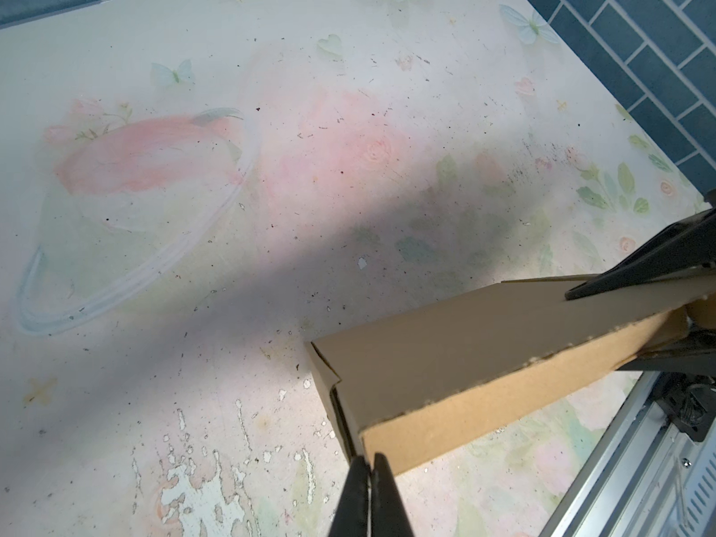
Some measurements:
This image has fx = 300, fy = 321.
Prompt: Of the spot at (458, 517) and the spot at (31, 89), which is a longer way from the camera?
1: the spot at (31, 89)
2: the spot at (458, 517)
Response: 1

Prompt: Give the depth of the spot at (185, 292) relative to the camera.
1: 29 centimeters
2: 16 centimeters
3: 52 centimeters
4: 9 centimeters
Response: 1

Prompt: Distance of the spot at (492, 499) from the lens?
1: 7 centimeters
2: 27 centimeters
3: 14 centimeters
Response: 2

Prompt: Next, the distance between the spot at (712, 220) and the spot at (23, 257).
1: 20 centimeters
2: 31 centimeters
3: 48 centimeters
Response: 3

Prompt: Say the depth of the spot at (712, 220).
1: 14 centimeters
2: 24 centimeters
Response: 1

